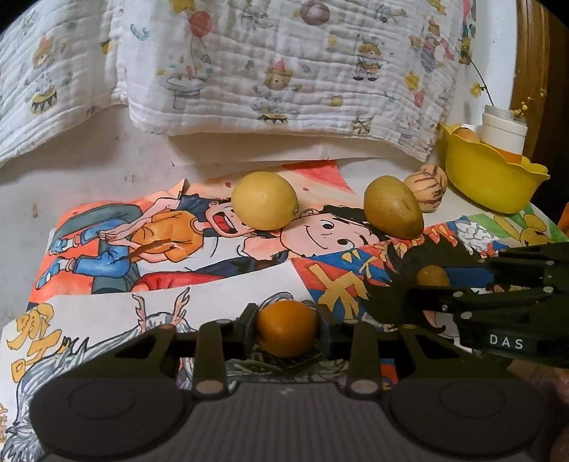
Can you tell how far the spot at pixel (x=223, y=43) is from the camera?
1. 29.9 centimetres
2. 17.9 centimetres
2
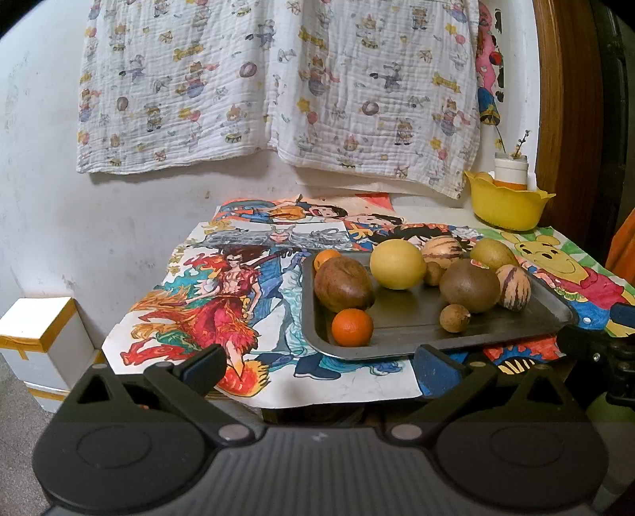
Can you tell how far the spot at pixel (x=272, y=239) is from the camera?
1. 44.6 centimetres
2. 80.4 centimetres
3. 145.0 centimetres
1
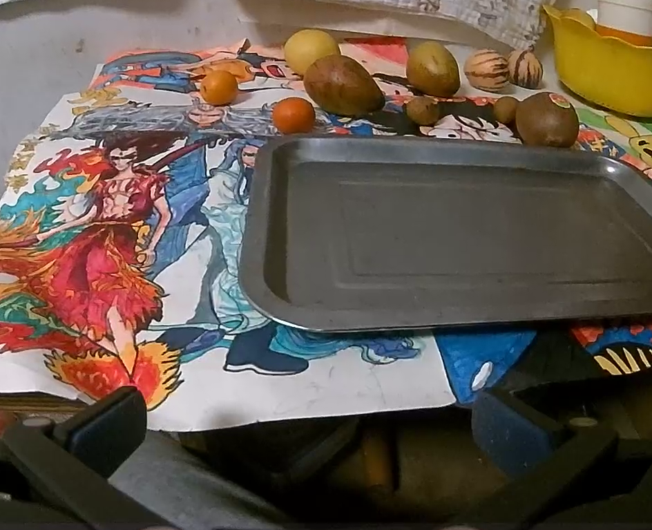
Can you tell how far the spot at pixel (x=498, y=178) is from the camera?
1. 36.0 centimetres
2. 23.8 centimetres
1
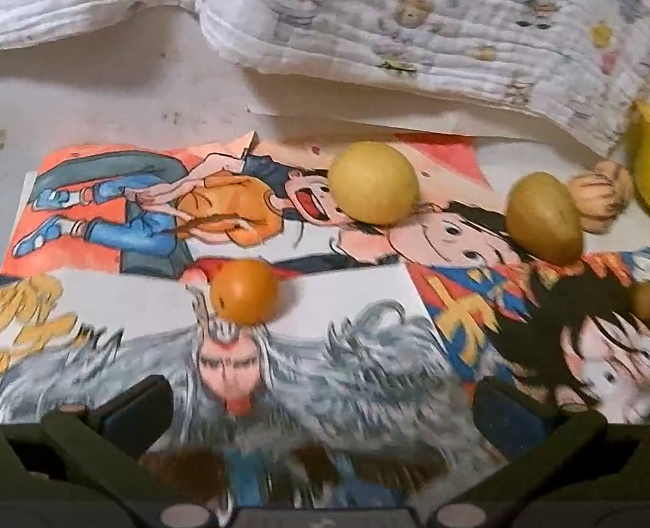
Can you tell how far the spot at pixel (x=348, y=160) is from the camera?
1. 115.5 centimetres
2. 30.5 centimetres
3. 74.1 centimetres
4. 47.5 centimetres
2
